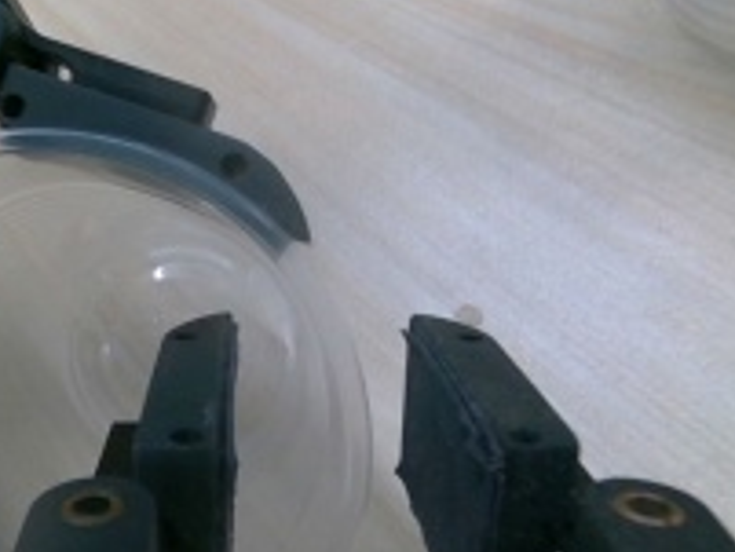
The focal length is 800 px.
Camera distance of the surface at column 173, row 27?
264 mm.
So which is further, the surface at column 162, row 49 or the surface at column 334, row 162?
The surface at column 162, row 49.
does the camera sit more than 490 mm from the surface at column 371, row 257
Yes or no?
No.
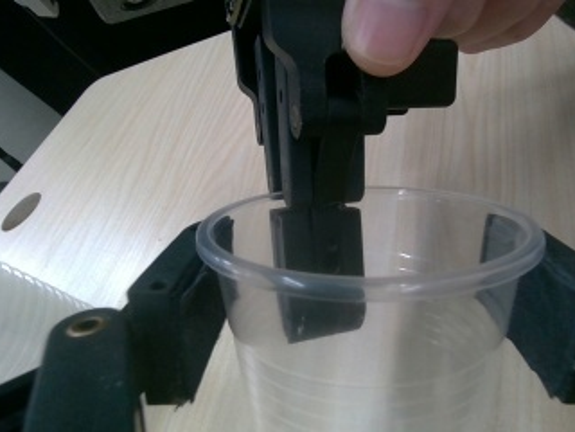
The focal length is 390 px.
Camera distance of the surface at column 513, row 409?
131 mm.
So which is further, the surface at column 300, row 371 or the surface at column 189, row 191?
The surface at column 189, row 191.
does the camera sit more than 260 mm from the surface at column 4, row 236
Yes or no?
Yes.
